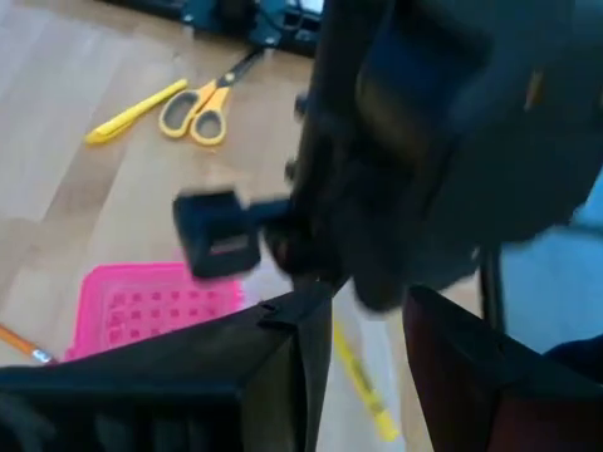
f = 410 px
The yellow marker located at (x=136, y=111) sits 47 centimetres from the camera.
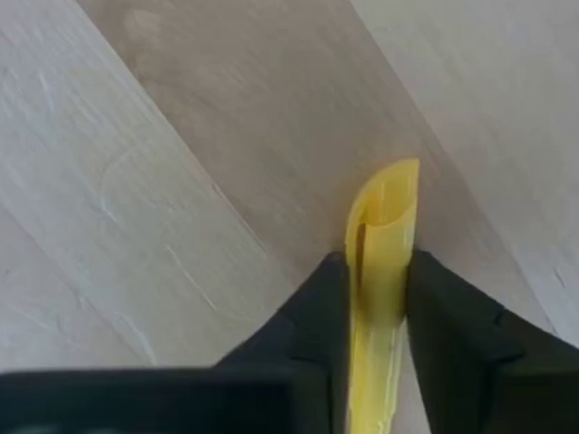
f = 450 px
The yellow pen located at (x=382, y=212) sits 10 centimetres from the camera.
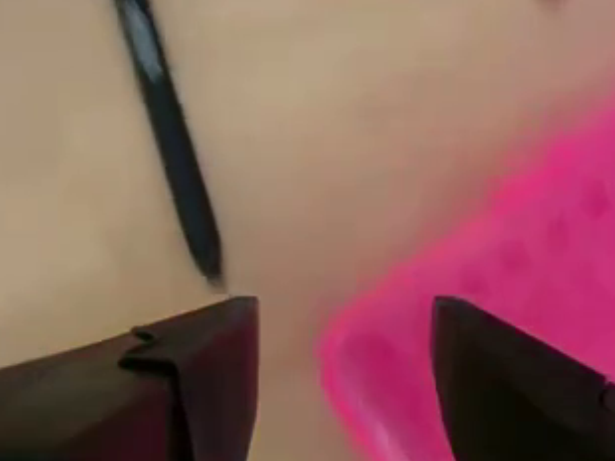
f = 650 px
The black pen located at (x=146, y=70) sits 18 centimetres from the camera.
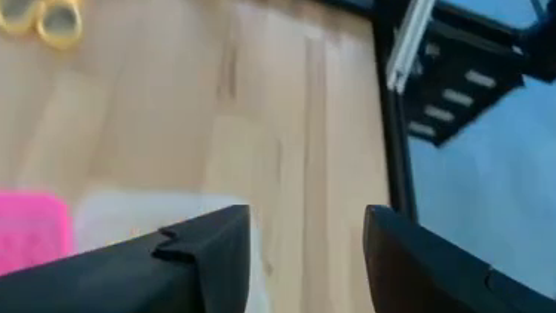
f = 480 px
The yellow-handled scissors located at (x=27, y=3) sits 43 centimetres from the camera.
